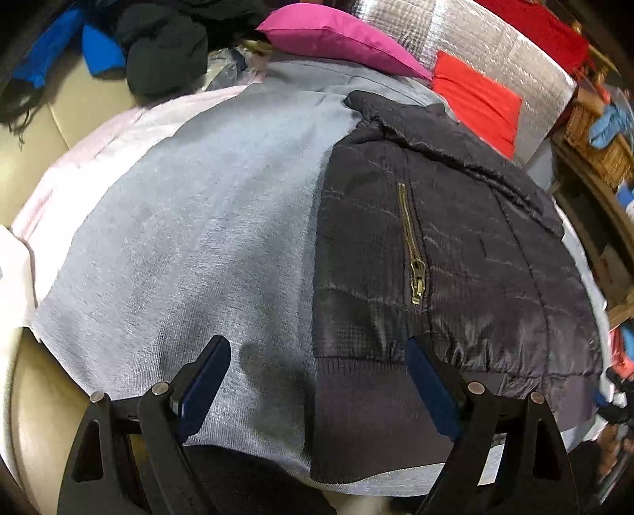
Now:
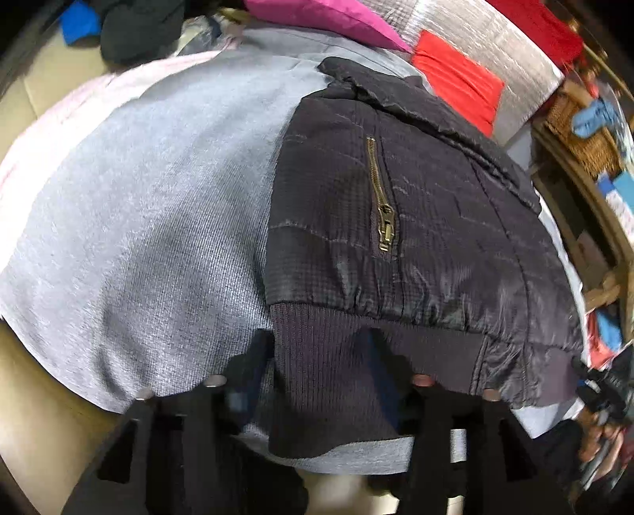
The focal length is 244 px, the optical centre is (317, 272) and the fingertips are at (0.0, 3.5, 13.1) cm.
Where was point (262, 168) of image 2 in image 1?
[302, 224]
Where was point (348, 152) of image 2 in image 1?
[382, 204]
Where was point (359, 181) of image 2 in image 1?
[393, 235]
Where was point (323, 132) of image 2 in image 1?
[358, 185]
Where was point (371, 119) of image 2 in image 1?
[400, 162]
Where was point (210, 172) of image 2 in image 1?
[255, 231]
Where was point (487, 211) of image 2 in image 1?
[511, 249]
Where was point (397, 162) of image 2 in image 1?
[426, 209]
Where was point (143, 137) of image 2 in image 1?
[182, 183]
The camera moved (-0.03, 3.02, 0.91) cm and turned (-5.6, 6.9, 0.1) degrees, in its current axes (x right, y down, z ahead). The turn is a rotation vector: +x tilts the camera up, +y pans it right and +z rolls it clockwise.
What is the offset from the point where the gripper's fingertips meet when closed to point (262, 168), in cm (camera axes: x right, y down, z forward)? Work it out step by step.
In image 1: (302, 224)
Lens distortion: too large to triangulate
Estimated depth ~ 16.2 cm
Right of the camera ~ -4.0 cm
Down from the camera ~ -7.5 cm
Offset = (right, down, depth) - fingertips = (-4.0, -7.5, 16.2) - (0.0, 3.5, 13.1) = (-4.0, -11.0, 3.1) cm
Between the fingers? no
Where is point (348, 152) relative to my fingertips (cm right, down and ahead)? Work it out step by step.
In image 1: (382, 204)
Lens distortion: too large to triangulate
Estimated depth ~ 16.9 cm
Right of the camera ~ 2.4 cm
Down from the camera ~ -9.1 cm
Offset = (right, down, depth) - fingertips = (2.4, -9.1, 16.9) - (0.0, 3.5, 13.1) = (2.4, -12.6, 3.8) cm
Between the fingers? no
